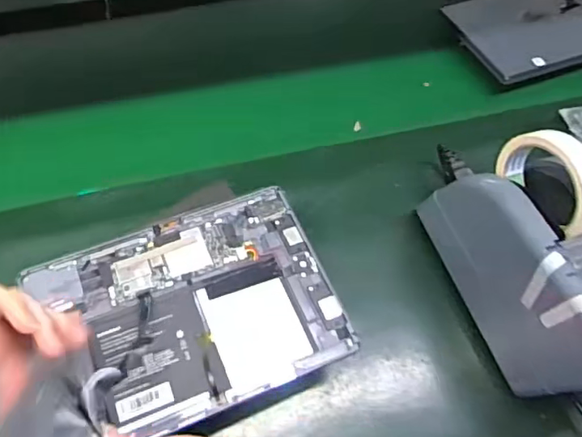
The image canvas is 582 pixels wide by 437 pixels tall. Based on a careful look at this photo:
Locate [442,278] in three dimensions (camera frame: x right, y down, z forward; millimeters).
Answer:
(149, 57, 585)

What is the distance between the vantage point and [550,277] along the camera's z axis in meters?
0.465

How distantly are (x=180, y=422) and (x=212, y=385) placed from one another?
0.036 m

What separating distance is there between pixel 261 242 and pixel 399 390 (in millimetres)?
185

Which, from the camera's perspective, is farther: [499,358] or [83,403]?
[499,358]

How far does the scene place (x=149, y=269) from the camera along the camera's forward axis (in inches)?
18.58

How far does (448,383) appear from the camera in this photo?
1.803 feet

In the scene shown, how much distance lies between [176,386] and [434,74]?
0.540 metres

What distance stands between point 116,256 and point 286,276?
6.13 inches

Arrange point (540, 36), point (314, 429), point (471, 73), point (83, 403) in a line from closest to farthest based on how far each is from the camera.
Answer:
1. point (83, 403)
2. point (314, 429)
3. point (471, 73)
4. point (540, 36)

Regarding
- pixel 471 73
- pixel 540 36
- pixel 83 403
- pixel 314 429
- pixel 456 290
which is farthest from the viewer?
pixel 540 36

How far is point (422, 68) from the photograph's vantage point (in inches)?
29.77

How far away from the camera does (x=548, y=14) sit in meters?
0.825

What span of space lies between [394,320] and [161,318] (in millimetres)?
243

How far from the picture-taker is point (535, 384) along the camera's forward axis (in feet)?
1.696

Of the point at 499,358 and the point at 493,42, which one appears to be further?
the point at 493,42

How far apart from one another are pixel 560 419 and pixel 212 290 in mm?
346

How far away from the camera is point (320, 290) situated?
0.498 metres

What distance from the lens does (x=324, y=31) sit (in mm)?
831

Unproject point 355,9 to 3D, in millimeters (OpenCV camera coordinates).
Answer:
(96, -323, 798)

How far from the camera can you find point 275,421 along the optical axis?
0.506 m

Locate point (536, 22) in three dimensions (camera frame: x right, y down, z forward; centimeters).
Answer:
(36.9, -30.5, 83.8)

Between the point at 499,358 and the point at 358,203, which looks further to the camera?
the point at 358,203
